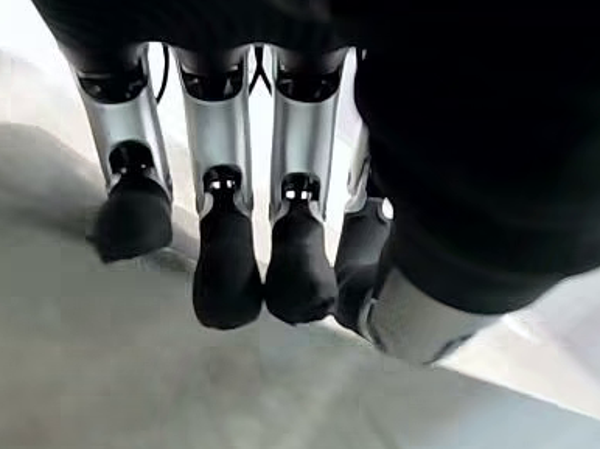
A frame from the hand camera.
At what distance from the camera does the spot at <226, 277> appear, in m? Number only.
0.120
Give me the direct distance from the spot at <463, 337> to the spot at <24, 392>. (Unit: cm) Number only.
12.1
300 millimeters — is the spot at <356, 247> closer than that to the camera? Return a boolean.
True
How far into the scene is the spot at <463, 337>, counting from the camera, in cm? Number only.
10.2
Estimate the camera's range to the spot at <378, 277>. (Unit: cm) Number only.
10.3
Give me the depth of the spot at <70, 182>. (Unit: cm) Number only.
12.6
